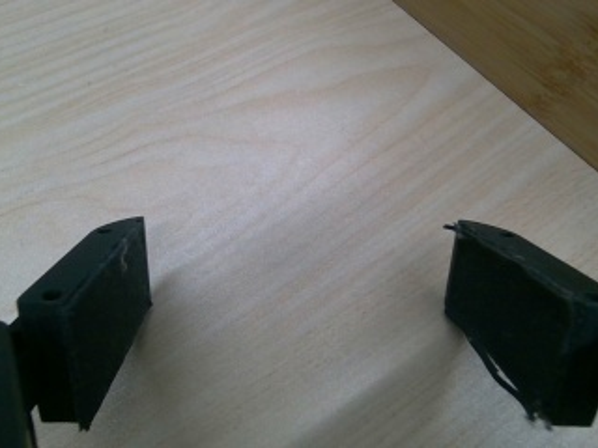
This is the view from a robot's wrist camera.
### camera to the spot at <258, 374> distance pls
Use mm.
95 mm

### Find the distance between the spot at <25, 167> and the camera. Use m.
0.116 m

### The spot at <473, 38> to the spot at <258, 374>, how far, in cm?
12.6 cm

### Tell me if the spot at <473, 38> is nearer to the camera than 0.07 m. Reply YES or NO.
NO

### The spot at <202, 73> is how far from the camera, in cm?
13.7 cm

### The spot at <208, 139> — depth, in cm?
12.5 cm

